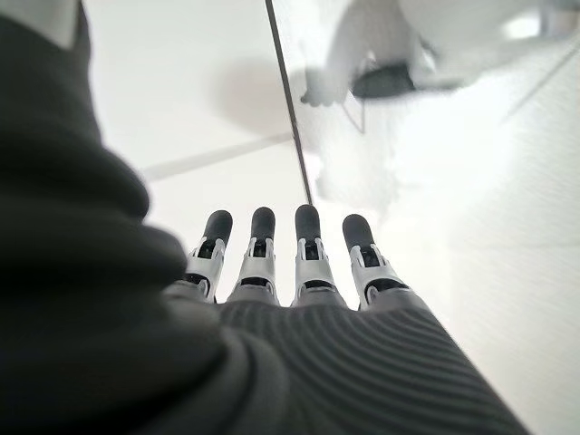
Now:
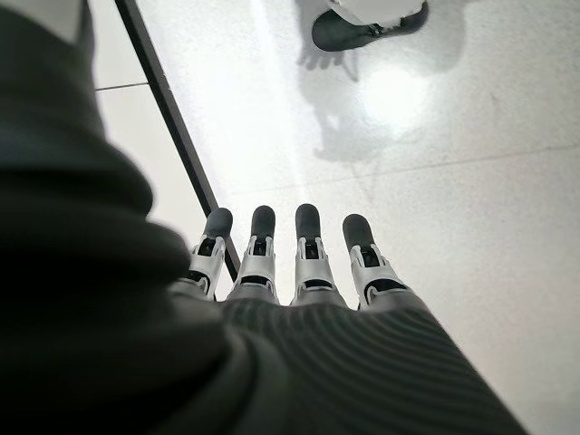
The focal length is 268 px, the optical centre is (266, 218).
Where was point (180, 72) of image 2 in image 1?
[318, 117]
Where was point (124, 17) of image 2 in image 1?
[280, 60]
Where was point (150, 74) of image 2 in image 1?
[293, 119]
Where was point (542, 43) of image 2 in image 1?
out of view
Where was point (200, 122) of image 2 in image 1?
[328, 171]
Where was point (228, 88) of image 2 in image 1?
[372, 137]
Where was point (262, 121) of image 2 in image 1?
[407, 175]
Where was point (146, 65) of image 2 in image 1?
[291, 110]
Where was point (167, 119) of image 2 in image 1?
[300, 166]
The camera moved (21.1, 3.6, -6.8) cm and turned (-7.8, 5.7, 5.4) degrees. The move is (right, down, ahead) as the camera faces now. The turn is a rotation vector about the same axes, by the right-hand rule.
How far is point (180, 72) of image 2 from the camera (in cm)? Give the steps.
In image 1: (318, 117)
Lens distortion: small
Without the rotation = (318, 117) rotated by (7.8, -5.7, -5.4) degrees = (281, 71)
Shift in x = 281 - 180 = 101 px
Pixels from centre = 281 - 266 = 15 px
Depth = (focal length · move right - pixels from centre · move ahead) / shift = (268 · 21.1 - 15 · (-6.8)) / 101 = (5654.8 - (-102)) / 101 = 5756.8 / 101 = 57.0 cm
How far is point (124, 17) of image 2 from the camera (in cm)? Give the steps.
In image 1: (280, 60)
Lens distortion: small
Without the rotation = (280, 60) rotated by (7.8, -5.7, -5.4) degrees = (235, 6)
Shift in x = 235 - 124 = 111 px
Pixels from centre = 235 - 266 = -31 px
Depth = (focal length · move right - pixels from centre · move ahead) / shift = (268 · 21.1 - (-31) · (-6.8)) / 111 = (5654.8 - 210.8) / 111 = 5444 / 111 = 49.0 cm
